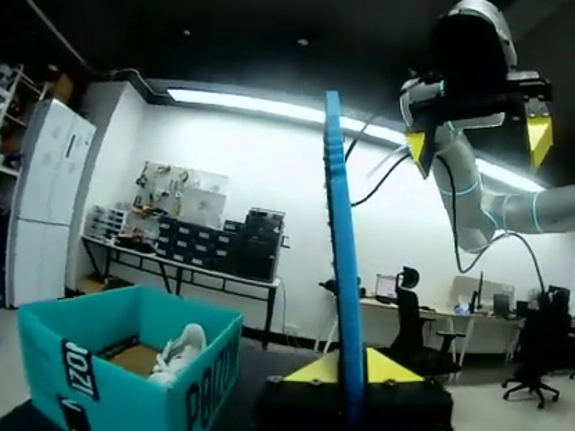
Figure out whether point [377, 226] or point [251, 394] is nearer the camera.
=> point [251, 394]
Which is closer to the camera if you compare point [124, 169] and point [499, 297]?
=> point [499, 297]
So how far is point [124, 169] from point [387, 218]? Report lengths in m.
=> 3.36 meters
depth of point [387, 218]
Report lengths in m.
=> 3.07 meters
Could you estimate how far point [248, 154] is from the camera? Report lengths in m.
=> 3.27 meters
